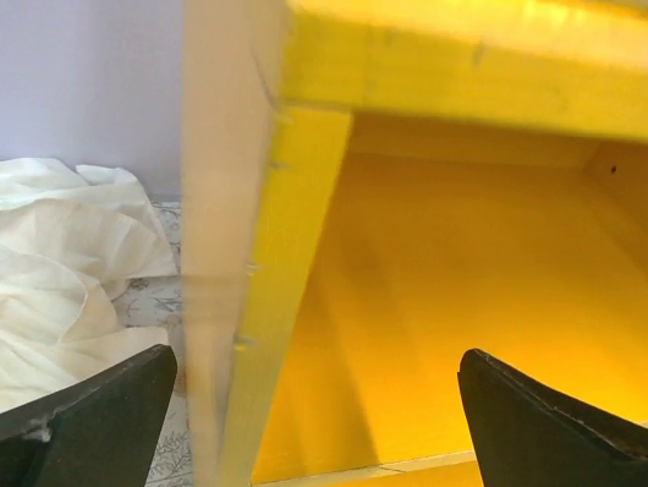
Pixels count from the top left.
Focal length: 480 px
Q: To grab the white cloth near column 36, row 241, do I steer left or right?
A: left
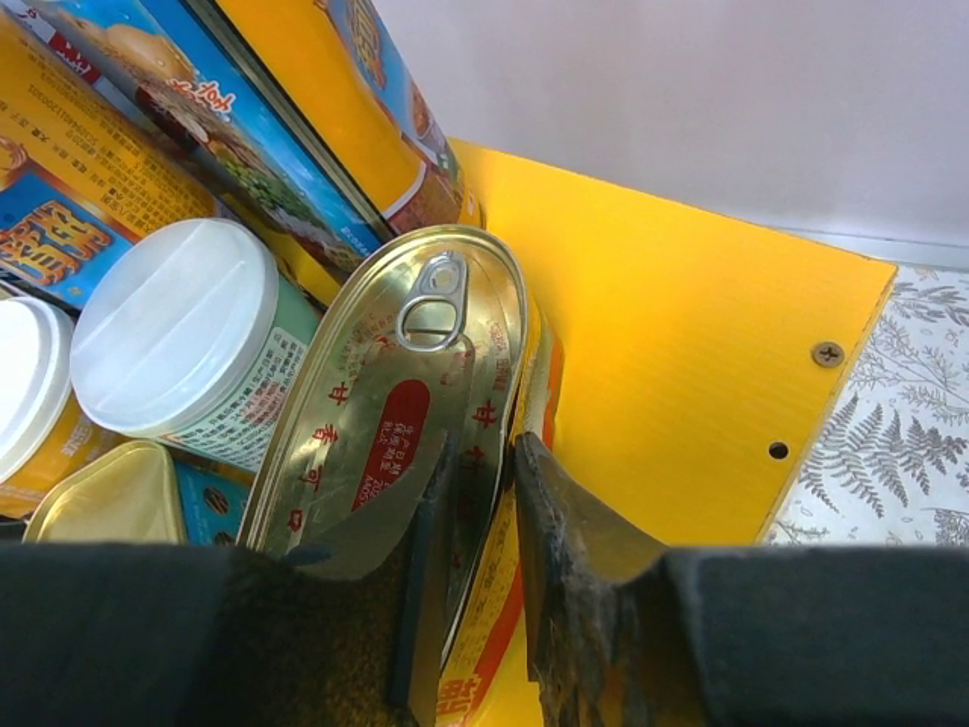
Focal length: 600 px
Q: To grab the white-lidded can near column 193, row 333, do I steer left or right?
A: left
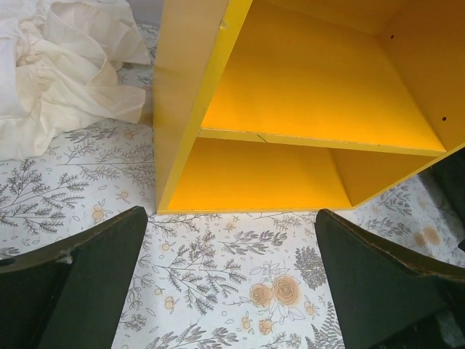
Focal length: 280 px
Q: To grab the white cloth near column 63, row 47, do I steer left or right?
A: left
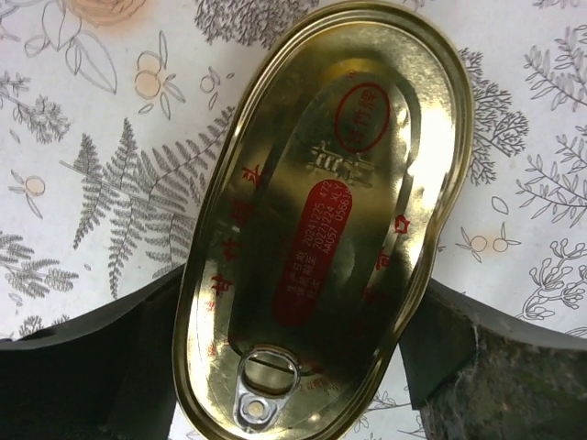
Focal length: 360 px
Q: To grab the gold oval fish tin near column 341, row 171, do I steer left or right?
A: right
